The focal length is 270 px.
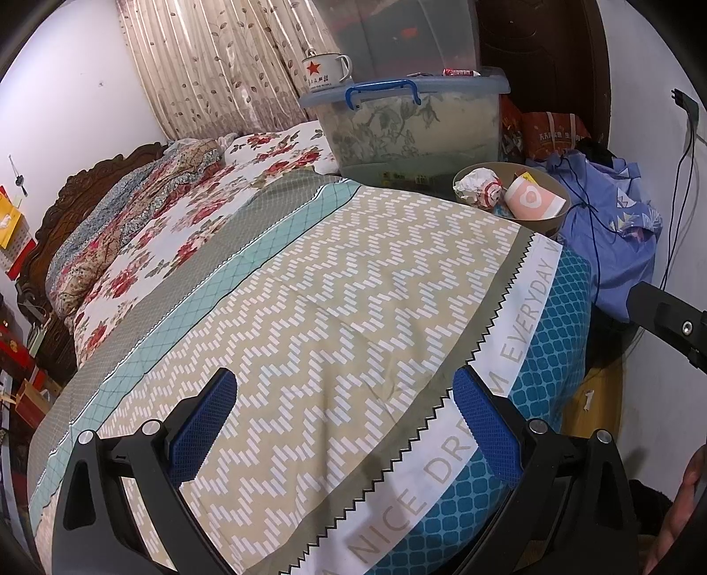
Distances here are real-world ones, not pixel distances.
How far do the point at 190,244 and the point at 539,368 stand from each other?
2.765ft

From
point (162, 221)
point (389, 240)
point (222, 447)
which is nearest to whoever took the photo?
point (222, 447)

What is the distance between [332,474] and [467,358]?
0.141 m

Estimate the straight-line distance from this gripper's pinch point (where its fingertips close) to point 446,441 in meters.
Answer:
0.105

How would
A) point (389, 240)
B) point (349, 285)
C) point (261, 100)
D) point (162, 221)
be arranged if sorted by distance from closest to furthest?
point (349, 285), point (389, 240), point (162, 221), point (261, 100)

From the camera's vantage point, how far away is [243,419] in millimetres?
216

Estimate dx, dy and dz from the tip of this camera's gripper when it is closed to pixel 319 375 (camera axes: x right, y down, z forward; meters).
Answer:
(-0.023, 0.033, 0.099)

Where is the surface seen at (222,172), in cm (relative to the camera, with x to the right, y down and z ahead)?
(-66.8, -67.0, 123.3)

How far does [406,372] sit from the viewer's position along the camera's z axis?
212mm

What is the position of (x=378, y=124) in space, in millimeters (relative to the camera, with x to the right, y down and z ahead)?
(68, -372, 497)

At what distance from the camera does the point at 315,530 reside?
13.6 centimetres

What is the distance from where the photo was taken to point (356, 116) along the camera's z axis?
502mm

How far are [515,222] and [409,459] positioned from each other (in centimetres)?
30.0

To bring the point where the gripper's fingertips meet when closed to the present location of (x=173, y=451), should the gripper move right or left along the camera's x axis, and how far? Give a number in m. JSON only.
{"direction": "left", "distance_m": 0.050}

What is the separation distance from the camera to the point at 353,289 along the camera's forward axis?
293 mm

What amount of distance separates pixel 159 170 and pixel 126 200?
0.318 metres

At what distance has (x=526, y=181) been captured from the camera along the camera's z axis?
1.073 feet

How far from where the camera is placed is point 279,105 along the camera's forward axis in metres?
1.206

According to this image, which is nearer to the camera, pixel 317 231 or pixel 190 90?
pixel 317 231

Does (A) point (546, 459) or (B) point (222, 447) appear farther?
(B) point (222, 447)

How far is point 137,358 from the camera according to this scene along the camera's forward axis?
0.314 metres

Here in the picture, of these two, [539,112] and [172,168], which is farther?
[172,168]

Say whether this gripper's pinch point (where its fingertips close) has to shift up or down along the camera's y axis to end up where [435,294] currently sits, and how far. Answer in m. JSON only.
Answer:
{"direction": "up", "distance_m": 0.038}

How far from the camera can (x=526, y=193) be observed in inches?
12.77

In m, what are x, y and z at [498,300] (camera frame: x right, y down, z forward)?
(0.146, 0.002, 0.233)

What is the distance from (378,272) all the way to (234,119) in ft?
5.634
